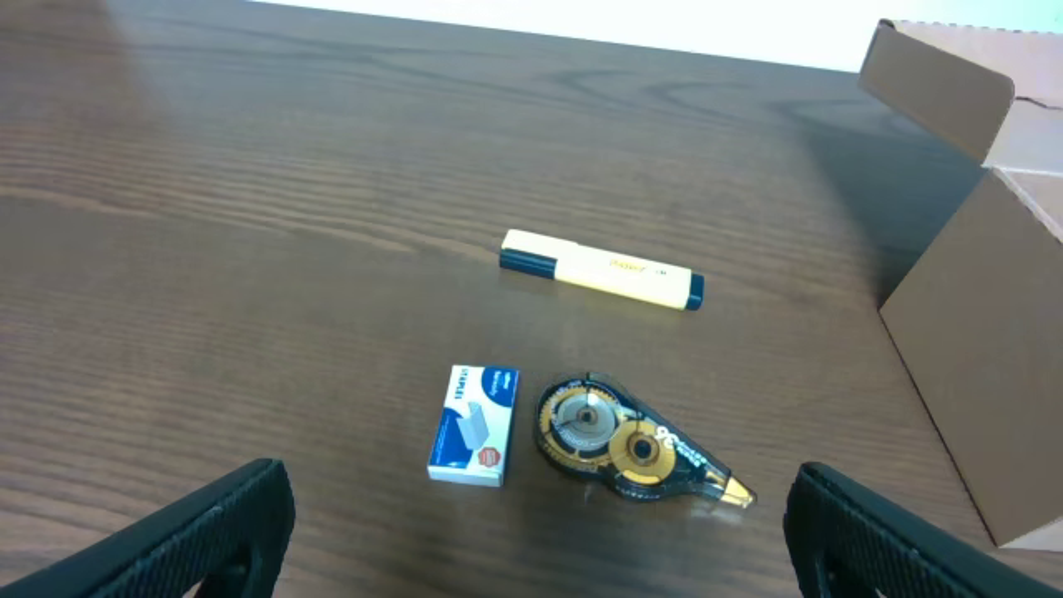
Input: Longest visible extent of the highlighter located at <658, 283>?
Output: Somewhere around 0.116 m.
